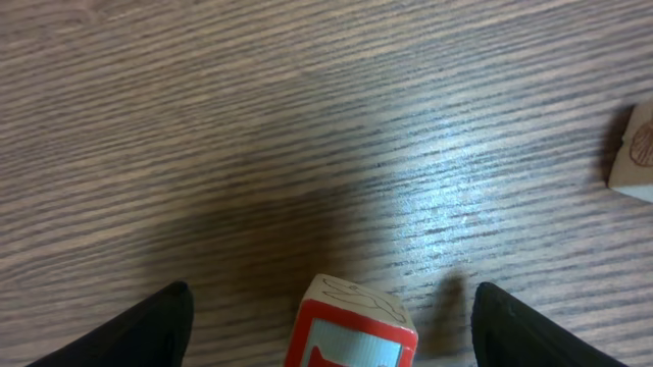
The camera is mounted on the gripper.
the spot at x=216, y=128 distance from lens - 4.7 inches.
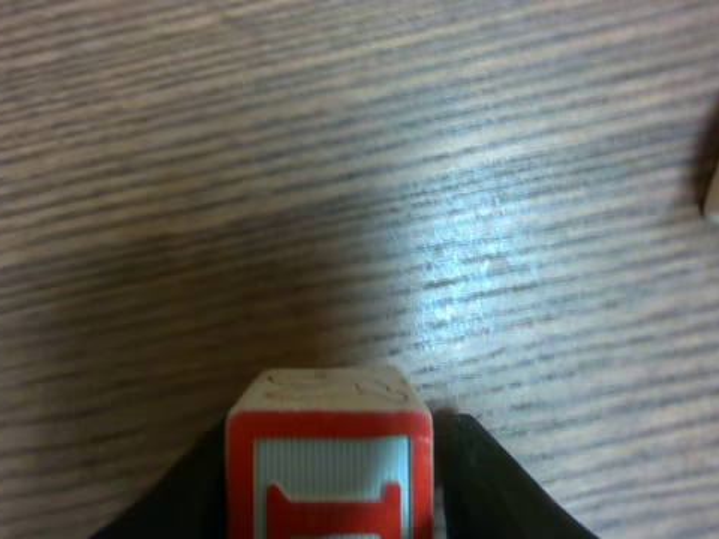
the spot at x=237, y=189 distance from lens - 3.9 inches.
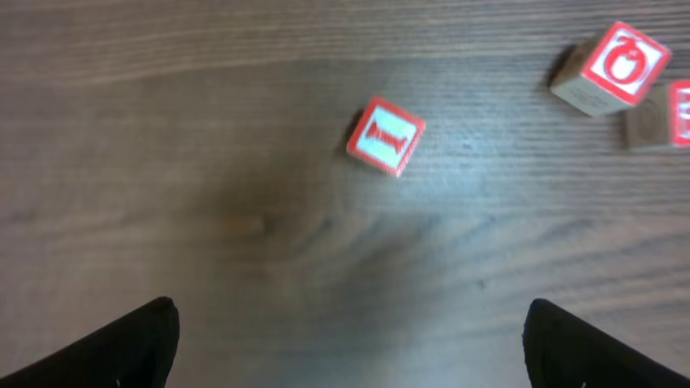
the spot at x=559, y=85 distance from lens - 7.1 inches.
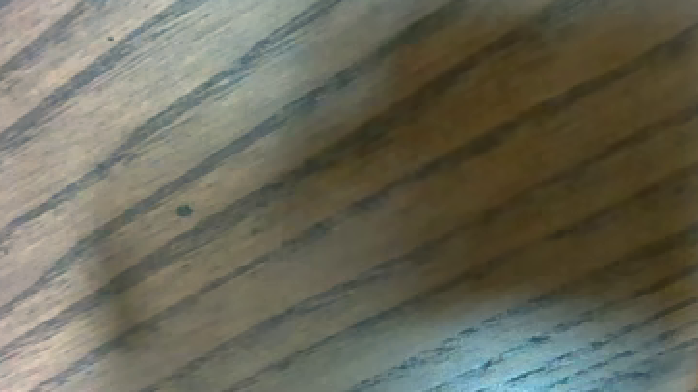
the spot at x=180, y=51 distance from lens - 3.8 inches.
